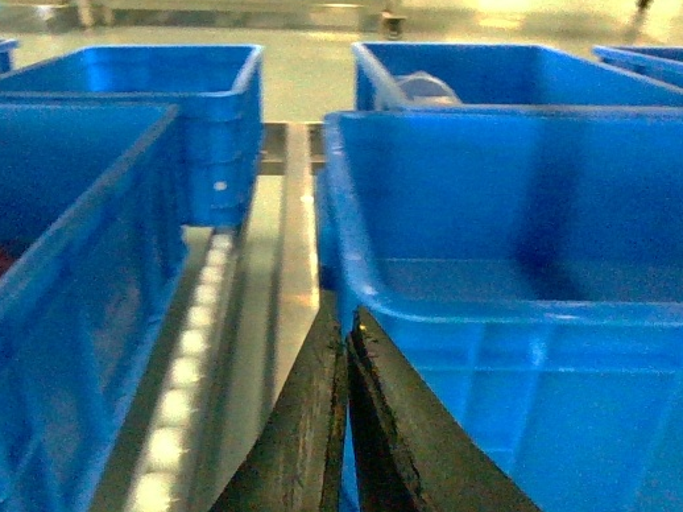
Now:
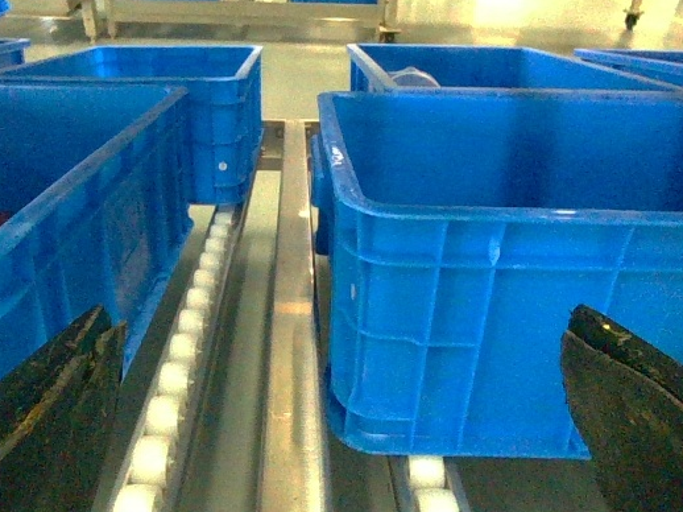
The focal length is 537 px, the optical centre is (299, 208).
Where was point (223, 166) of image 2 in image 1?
[221, 186]
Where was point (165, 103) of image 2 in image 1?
[157, 127]
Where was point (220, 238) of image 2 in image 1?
[218, 265]
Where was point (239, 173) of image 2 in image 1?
[238, 192]
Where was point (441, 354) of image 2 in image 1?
hidden
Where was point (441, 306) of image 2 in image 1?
[471, 410]
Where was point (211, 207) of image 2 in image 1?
[208, 230]
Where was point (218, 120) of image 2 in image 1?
[214, 138]
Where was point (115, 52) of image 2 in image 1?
[108, 52]
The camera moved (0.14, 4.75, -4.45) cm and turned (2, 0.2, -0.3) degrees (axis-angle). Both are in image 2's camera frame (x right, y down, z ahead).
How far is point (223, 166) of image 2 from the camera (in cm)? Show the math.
Match in image 1: (221, 186)
Lens distortion: small
Corrected for the turn = (221, 186) rotated by (-2, -0.2, 0.3) degrees = (219, 204)
Shift in y = 204 - 166 = 38 px
Pixels from centre = 204 - 208 = -4 px
Depth = (focal length * move down - pixels from centre * move ahead) / shift = (537 * 4.75 - (-4) * (-4.45)) / 38 = (2550.75 - 17.8) / 38 = 2532.95 / 38 = 66.7 cm
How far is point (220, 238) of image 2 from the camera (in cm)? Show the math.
Match in image 1: (218, 265)
Lens distortion: small
Corrected for the turn = (218, 265) rotated by (-2, -0.2, 0.3) degrees = (215, 284)
Shift in y = 284 - 238 = 46 px
Pixels from centre = 284 - 208 = 76 px
Depth = (focal length * move down - pixels from centre * move ahead) / shift = (537 * 4.75 - 76 * (-4.45)) / 46 = (2550.75 - (-338.2)) / 46 = 2888.95 / 46 = 62.8 cm
